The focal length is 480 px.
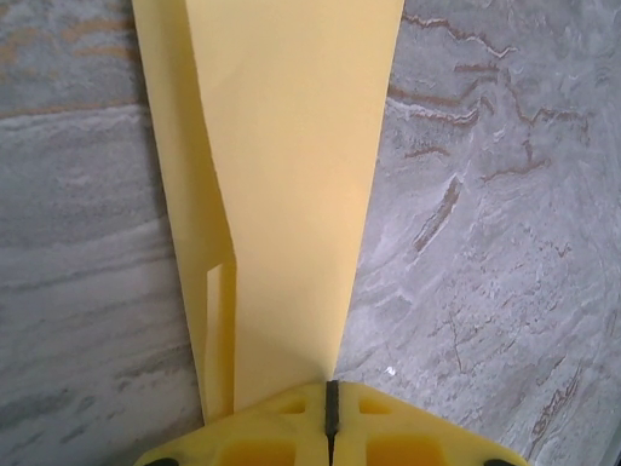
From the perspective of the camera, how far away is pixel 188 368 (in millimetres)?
76

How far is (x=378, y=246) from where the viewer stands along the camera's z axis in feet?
0.342

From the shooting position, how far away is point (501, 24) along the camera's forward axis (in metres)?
0.129

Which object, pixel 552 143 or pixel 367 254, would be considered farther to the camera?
pixel 552 143

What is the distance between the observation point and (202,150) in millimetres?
69

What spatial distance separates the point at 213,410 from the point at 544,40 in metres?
0.146

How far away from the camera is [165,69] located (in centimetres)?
6.5

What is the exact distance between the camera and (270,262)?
80 mm

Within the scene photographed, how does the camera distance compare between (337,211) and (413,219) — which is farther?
(413,219)

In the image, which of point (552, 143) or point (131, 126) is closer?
point (131, 126)

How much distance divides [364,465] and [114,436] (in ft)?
0.119

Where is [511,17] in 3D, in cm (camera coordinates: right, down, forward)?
(5.7, -6.1, 13.2)

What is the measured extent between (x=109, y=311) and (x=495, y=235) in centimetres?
11.2

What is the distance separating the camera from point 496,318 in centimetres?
14.7

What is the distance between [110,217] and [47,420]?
2.8cm

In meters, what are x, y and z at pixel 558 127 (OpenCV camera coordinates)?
(0.087, -0.037, 0.164)

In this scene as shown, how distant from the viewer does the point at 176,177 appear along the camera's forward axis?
2.69 inches

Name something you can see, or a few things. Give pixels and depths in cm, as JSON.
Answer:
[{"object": "half-folded yellow paper", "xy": [281, 124], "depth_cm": 7.8}]
